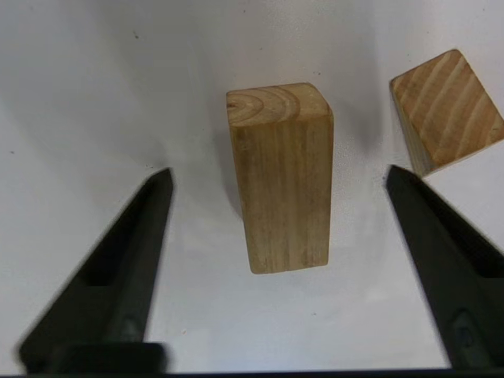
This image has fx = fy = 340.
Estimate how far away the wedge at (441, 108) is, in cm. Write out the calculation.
Actual size ~ 3.4 cm
Opposite edges: (420, 64), (465, 157)
Apparent size = sqrt((465 - 420)**2 + (157 - 64)**2) = 103 px
Depth = focal length * actual size / apparent size = 340 * 3.4 / 103 = 11.2 cm
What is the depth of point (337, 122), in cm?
12.6
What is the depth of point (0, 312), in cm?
16.8
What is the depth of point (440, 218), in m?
0.094
